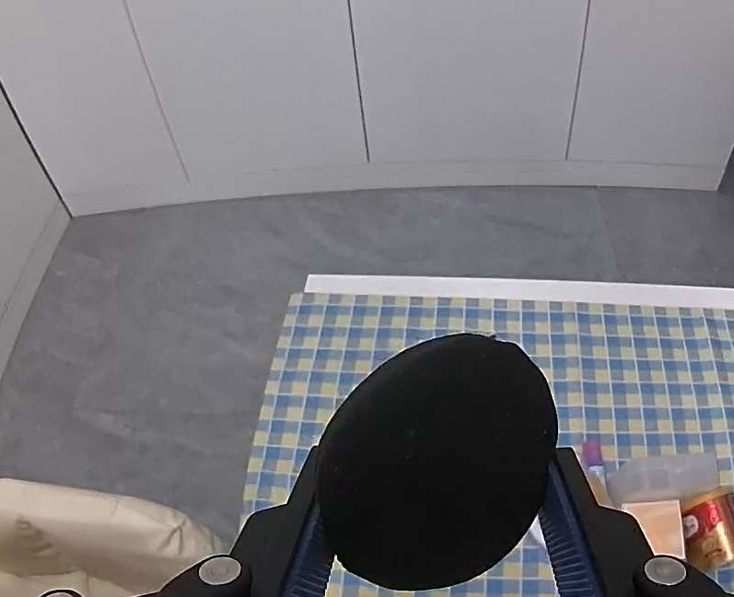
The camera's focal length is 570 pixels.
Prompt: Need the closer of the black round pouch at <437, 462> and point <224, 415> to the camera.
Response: the black round pouch at <437, 462>

